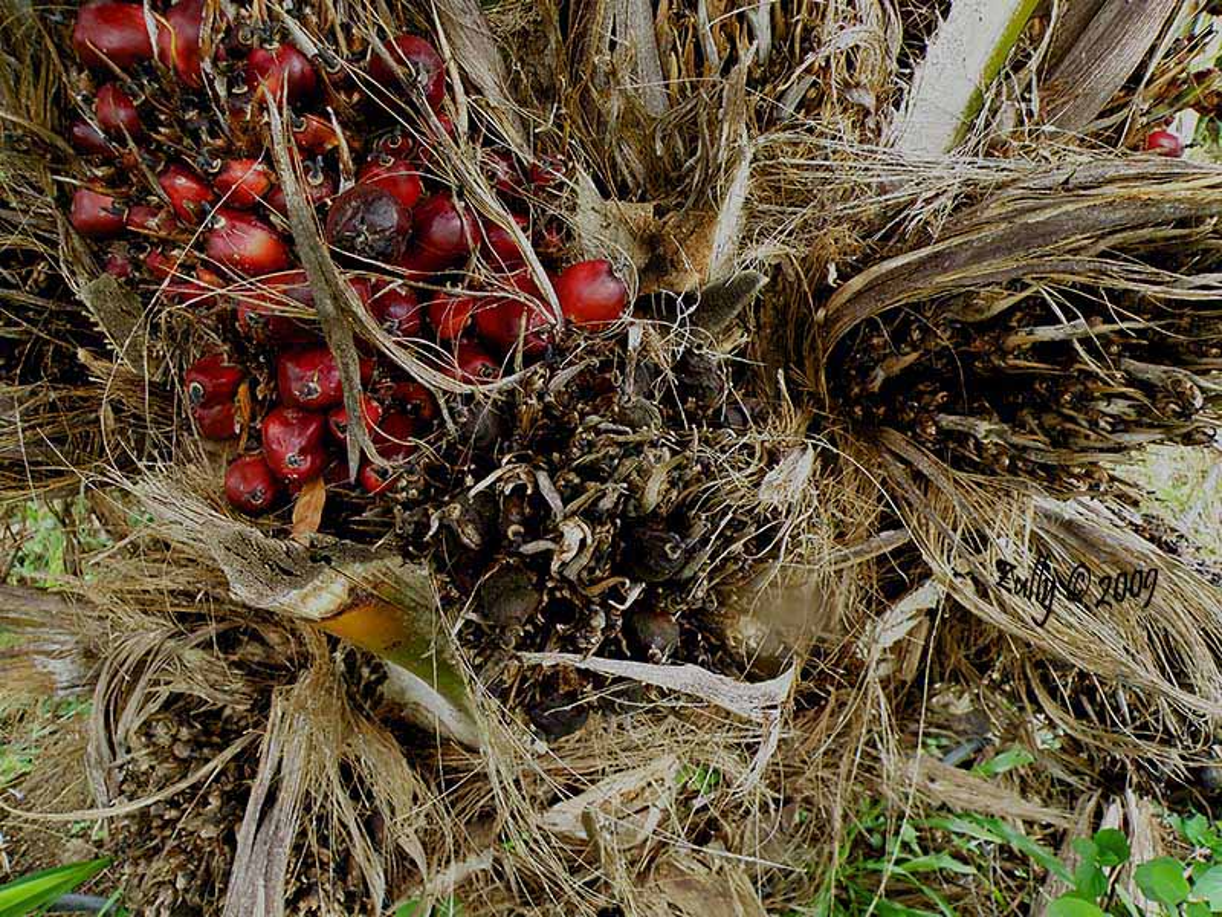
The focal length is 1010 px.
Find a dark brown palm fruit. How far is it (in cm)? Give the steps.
Position in the image: (368, 223)
Edges: (330, 211), (410, 236)
Size in pixels = √((410 - 330)² + (236 - 211)²) = 84 px
Actual size ≈ 3.6 cm
Depth = focal length · actual size / size in pixels = 1010 · 3.6 / 84 = 43.3 cm
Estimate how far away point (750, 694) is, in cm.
50.7
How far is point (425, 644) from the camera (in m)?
0.51
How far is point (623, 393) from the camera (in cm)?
47.3
